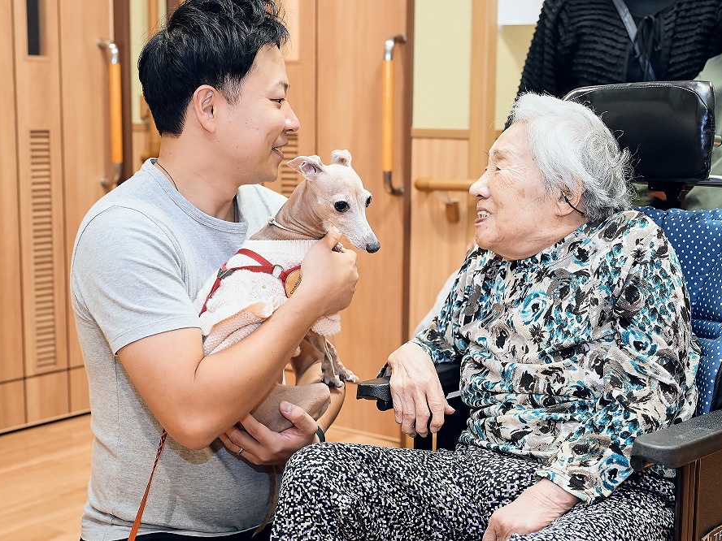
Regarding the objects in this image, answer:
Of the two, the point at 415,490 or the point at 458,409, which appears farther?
the point at 458,409

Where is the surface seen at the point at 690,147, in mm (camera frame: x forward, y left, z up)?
(1731, -669, 250)

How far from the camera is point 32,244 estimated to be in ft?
11.5

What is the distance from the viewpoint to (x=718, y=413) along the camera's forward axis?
148 centimetres

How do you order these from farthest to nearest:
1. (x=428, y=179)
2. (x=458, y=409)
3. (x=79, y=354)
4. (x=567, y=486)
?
1. (x=79, y=354)
2. (x=428, y=179)
3. (x=458, y=409)
4. (x=567, y=486)

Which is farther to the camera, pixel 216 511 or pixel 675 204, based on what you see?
pixel 675 204

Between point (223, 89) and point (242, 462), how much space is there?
651 millimetres

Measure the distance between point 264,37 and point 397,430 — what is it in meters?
2.20

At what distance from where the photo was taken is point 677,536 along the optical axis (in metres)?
1.38

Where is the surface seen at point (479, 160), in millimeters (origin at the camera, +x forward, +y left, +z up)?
(3014, -418, 390)

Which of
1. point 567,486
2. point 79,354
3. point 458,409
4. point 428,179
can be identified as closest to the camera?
point 567,486

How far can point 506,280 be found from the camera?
67.7 inches

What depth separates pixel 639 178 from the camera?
1812mm

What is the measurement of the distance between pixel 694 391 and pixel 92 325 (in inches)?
42.4

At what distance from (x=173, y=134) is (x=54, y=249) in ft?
7.46

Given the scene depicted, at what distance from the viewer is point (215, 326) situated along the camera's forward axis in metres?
1.37

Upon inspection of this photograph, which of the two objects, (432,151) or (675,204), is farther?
(432,151)

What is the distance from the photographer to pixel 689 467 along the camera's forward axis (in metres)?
1.36

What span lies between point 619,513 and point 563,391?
251 mm

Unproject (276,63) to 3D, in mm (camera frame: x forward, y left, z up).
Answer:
(1502, 148, 365)

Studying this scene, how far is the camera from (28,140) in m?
3.44

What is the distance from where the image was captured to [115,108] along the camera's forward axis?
11.8 ft

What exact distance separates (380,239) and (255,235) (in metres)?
1.79
